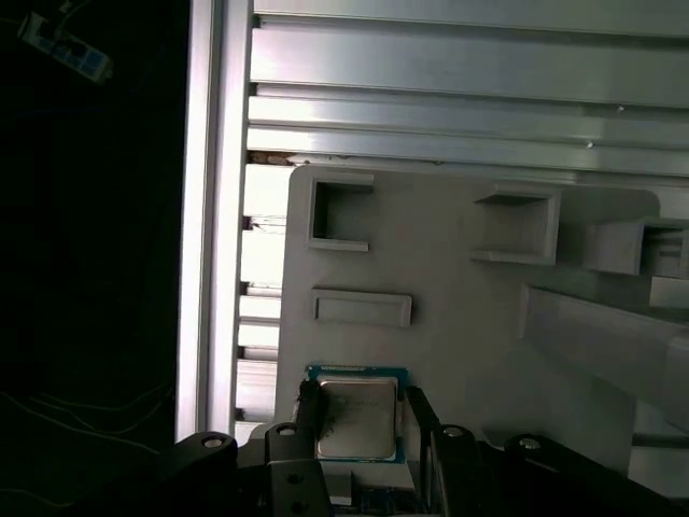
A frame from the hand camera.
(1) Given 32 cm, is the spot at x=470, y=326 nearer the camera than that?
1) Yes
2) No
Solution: 1)
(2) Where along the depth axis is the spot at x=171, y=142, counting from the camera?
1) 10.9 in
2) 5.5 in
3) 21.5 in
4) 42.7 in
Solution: 4)
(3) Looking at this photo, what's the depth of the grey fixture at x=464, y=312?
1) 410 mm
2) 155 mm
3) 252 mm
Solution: 3)
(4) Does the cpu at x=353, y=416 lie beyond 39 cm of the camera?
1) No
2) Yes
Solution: 1)
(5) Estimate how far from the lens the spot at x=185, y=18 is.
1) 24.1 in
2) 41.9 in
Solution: 2)
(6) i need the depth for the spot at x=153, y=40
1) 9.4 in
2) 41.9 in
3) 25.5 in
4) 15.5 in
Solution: 2)
